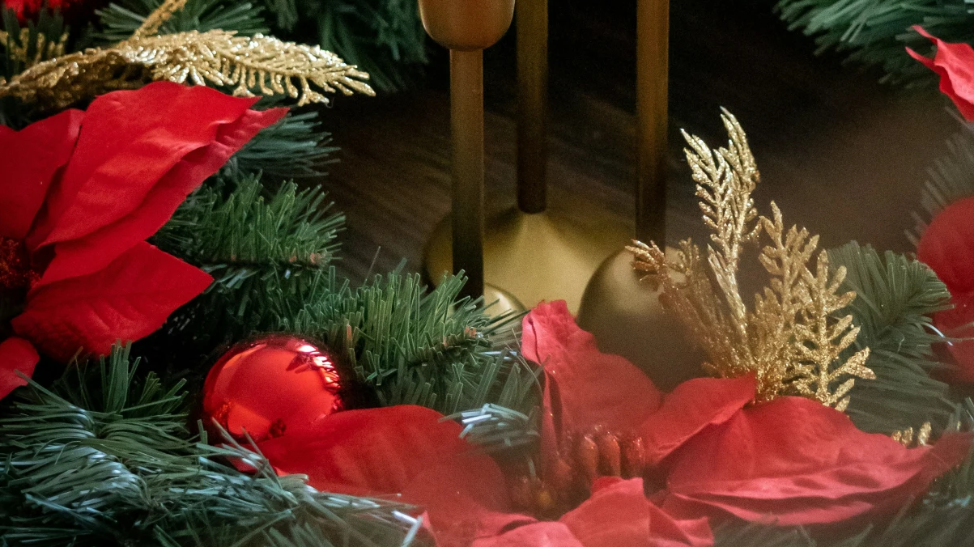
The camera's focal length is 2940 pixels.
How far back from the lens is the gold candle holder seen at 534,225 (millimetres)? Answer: ~907 millimetres
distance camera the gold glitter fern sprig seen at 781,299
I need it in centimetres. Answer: ~81.6 centimetres
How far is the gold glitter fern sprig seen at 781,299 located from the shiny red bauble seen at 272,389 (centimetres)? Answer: ~14.3 centimetres
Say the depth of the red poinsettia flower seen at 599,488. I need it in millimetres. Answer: ~780 millimetres
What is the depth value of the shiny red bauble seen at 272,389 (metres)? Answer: ~0.807 metres
